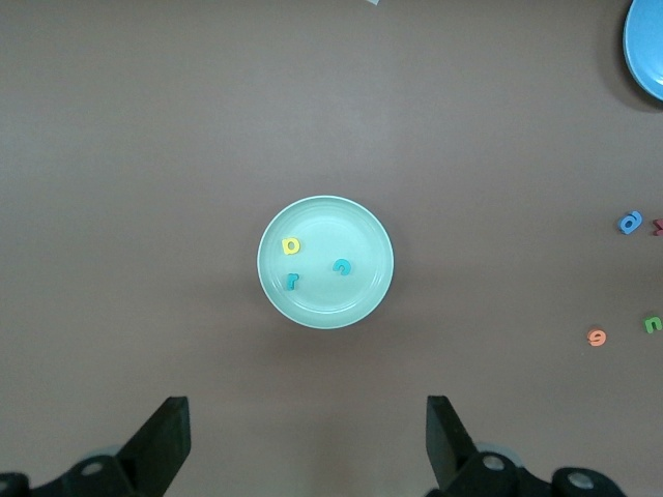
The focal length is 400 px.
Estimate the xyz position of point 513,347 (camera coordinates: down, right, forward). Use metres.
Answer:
(0.149, 0.281, 0.629)

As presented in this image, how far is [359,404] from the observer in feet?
2.114

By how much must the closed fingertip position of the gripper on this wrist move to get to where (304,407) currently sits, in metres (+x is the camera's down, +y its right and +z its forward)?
(0.187, -0.039, 0.481)

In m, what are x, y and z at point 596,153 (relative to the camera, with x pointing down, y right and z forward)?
(-0.146, 0.383, 0.583)

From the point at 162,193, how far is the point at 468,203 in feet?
1.490

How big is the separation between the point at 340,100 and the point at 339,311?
1.008ft

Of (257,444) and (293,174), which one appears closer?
(293,174)

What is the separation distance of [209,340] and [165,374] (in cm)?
9.4

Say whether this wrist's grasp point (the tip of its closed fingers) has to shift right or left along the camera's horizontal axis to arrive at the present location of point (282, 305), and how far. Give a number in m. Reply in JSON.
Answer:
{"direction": "left", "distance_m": 0.068}

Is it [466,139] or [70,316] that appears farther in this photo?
[70,316]

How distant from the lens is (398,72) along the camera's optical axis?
565 mm

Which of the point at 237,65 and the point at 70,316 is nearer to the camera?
the point at 237,65

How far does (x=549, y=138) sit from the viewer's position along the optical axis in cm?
57.9

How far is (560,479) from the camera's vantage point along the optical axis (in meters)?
0.097

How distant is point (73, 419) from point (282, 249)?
1.473ft

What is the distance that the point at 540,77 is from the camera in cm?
56.6

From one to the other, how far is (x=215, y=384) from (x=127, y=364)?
14.3cm

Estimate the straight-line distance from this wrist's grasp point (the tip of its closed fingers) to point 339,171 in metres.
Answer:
0.461

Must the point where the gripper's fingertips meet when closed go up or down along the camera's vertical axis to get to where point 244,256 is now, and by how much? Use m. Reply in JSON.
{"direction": "up", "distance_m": 0.057}

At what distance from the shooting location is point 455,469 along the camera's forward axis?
11.5cm

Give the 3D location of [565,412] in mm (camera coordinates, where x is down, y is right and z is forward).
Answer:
(260, 374, 647)

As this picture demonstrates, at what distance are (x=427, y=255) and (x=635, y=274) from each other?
0.324m

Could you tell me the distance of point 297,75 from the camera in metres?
0.565

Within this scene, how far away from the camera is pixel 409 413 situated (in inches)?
25.45

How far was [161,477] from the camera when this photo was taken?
0.127 metres
